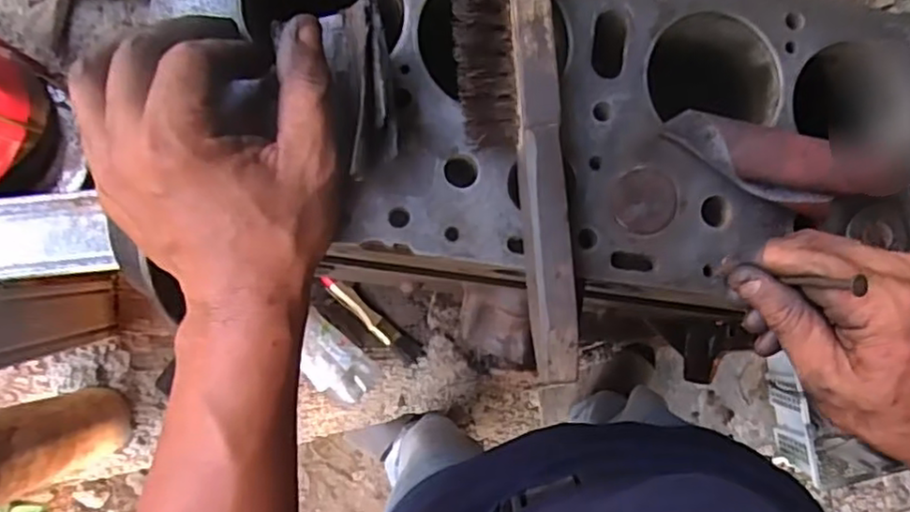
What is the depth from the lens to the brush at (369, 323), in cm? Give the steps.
Edges: (321, 277), (418, 358)
Actual size parallel to the image plane ≈ 16.1 cm
Size in the image = sqrt((418 - 321)^2 + (358 - 277)^2) = 126 px
Focal length ≈ 660 px
Depth = focal length * actual size / size in the image = 660 * 16.1 / 126 = 84.3 cm
